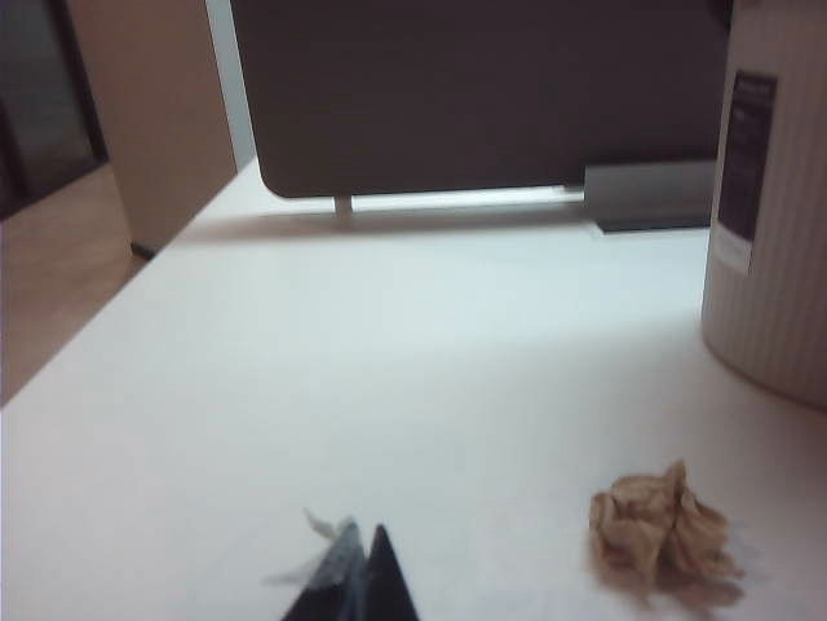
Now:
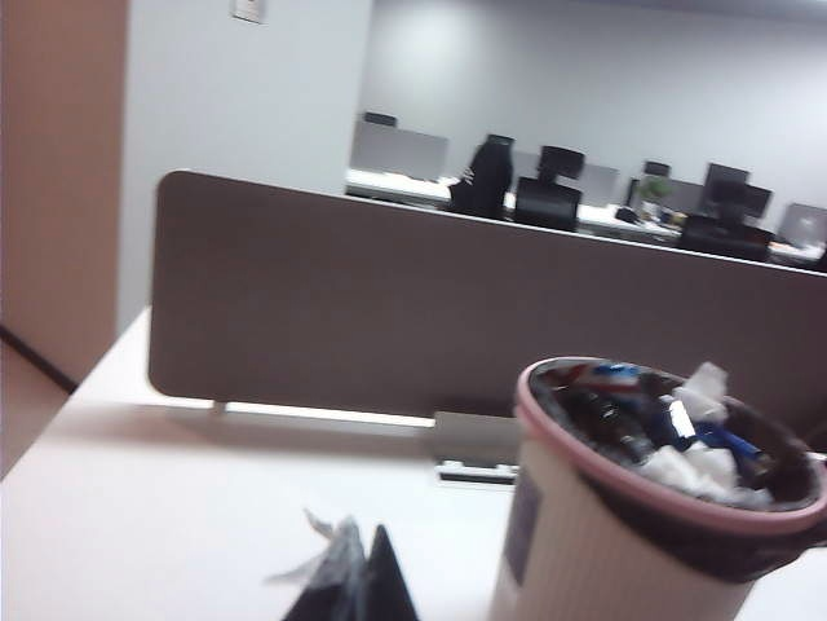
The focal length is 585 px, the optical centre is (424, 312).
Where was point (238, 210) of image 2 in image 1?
out of view
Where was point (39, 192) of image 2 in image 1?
[151, 107]
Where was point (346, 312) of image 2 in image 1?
[462, 59]
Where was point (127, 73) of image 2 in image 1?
out of view
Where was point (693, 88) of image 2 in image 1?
out of view
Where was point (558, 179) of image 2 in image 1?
out of view
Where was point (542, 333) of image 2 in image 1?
[712, 43]
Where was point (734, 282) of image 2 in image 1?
out of view
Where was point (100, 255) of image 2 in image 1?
[217, 155]
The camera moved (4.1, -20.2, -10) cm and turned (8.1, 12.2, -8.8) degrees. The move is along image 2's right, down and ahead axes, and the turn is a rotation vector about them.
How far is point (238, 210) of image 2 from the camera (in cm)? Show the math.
Same point in image 1: out of view, so can't triangulate
Depth by eye ≈ 76.6 cm
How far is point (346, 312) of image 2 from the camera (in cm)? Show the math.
Same point in image 1: (462, 59)
Lens distortion: small
With the camera's turn undone = (462, 59) rotated by (-8.1, -12.2, 8.8) degrees = (369, 150)
Parallax in y = 150 - 312 = -162 px
Pixels from centre = 150 - 312 = -162 px
Depth = (focal length * move down - pixels from centre * move ahead) / parallax = (585 * (-20.2) - (-162) * (-10)) / (-162) = (-11817 - 1620) / (-162) = -13437 / (-162) = 82.9 cm
